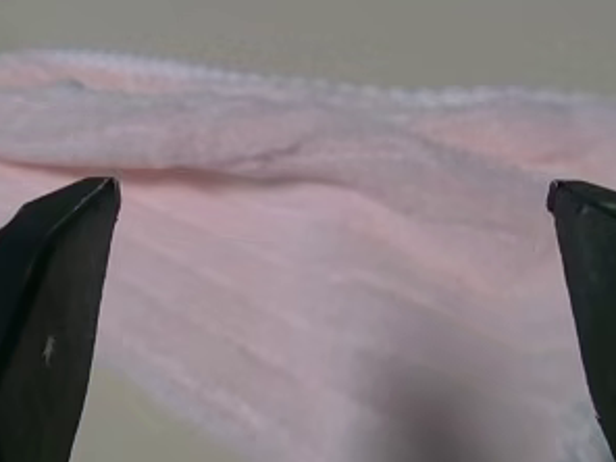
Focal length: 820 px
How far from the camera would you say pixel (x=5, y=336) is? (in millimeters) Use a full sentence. The distance from the camera to pixel (x=5, y=336) is 84 mm.
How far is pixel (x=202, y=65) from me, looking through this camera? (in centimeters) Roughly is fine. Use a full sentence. The z-distance from the camera to pixel (x=202, y=65) is 32 cm.
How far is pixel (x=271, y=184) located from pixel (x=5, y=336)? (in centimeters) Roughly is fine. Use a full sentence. The distance separating pixel (x=271, y=184) and pixel (x=5, y=336) is roughly 16 cm.
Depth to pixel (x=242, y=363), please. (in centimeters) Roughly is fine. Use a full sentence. From where the picture was taken, pixel (x=242, y=363) is about 22 cm away.
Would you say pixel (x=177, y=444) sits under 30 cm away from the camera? Yes
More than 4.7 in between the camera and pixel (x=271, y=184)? Yes
